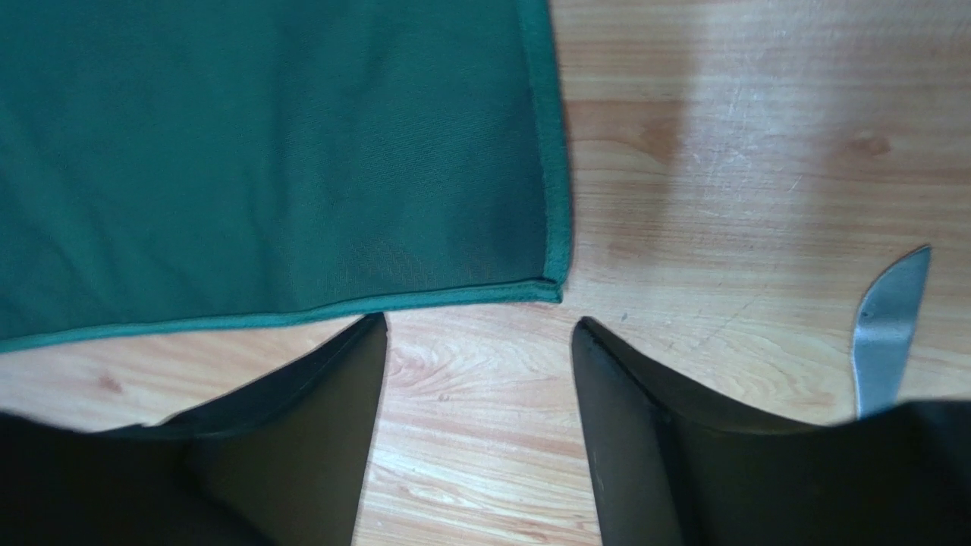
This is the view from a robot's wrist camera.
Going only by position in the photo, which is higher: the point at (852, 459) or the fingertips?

the fingertips

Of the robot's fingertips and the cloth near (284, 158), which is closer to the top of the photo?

the cloth near (284, 158)

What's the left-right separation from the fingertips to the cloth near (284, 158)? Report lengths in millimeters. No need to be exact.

72 mm left

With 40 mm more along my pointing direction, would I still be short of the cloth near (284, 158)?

yes

